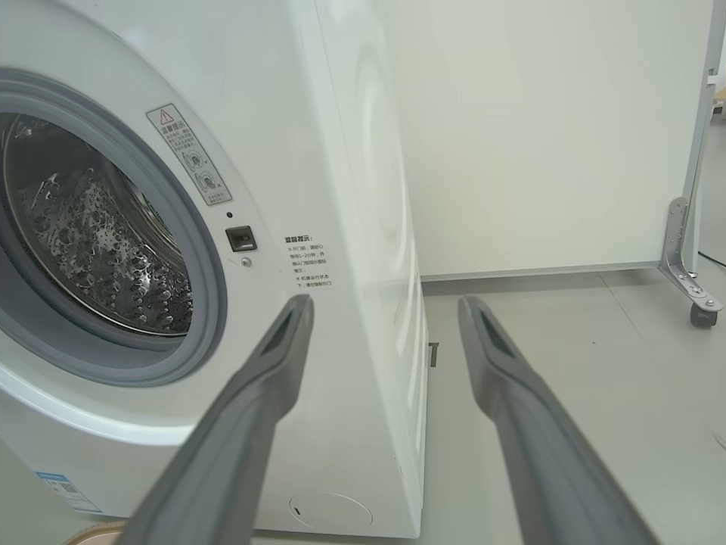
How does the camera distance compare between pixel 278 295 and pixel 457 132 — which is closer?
pixel 278 295

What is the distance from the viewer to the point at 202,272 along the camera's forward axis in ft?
1.038

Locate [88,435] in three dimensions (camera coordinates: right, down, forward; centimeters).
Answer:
(-33.0, 19.7, 44.1)

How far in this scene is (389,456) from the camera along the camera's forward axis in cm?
37.9

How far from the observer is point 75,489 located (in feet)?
1.748

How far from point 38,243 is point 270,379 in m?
0.530

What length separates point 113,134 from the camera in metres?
0.261

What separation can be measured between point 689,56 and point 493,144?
0.373 metres

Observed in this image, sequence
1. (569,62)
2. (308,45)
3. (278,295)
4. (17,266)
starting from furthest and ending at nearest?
(569,62)
(17,266)
(278,295)
(308,45)

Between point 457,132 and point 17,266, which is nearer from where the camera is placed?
point 17,266

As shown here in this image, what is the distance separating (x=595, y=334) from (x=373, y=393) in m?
0.639

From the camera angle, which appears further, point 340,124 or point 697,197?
point 697,197

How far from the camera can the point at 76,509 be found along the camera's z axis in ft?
1.864

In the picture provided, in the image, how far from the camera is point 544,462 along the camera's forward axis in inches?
2.34

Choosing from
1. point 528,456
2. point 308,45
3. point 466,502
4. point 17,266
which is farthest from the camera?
point 466,502

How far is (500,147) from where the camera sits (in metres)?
0.769

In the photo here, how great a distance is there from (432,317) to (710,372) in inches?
20.97

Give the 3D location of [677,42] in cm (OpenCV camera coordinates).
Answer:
(57.0, -41.6, 62.9)

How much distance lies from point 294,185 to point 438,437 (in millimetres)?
522

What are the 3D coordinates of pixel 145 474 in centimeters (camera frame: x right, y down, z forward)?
(-27.6, 25.6, 46.6)

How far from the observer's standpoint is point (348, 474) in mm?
405

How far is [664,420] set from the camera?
0.565 m

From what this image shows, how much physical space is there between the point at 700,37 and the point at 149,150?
90.3 centimetres
